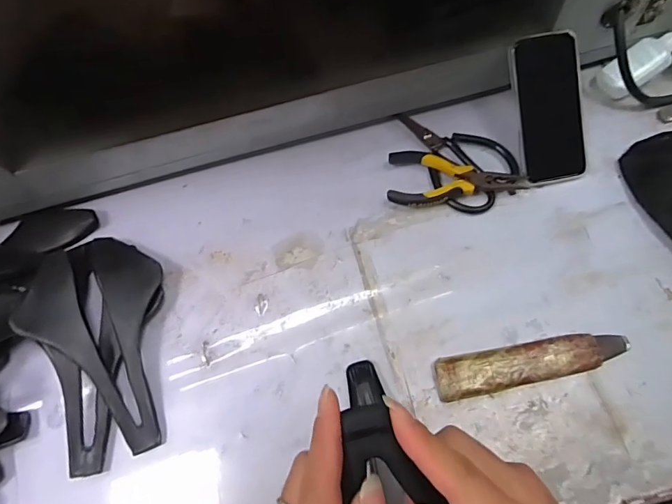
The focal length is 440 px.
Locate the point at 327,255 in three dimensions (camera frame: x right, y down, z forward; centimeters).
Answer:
(-1.0, 0.3, 50.9)

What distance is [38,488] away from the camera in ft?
1.449

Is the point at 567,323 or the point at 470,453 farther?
the point at 567,323

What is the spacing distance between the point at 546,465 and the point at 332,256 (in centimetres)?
29.3

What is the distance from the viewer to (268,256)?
1.681 feet

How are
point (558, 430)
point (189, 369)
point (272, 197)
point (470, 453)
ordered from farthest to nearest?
point (272, 197) > point (189, 369) > point (558, 430) > point (470, 453)

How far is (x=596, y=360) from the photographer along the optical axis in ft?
1.386

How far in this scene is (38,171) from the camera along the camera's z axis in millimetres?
490

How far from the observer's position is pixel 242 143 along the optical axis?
0.525 meters

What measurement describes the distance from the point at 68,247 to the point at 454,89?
0.487 metres

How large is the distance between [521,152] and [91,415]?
1.795 feet

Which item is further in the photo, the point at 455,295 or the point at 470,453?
the point at 455,295

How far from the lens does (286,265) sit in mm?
509

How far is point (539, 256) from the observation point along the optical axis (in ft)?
1.579

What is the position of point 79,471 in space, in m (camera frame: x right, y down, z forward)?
(-0.241, 0.206, 0.432)

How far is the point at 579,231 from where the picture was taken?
0.488 metres

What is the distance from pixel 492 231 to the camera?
0.496 meters

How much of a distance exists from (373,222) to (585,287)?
0.794 feet

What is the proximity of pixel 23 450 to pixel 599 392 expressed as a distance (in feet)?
1.878

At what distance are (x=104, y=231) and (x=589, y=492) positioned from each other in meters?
0.577

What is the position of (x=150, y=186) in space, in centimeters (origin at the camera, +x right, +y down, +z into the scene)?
(-23.5, -8.4, 56.6)

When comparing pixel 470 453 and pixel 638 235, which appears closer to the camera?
pixel 470 453

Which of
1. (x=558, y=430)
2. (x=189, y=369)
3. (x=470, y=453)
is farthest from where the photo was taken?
(x=189, y=369)
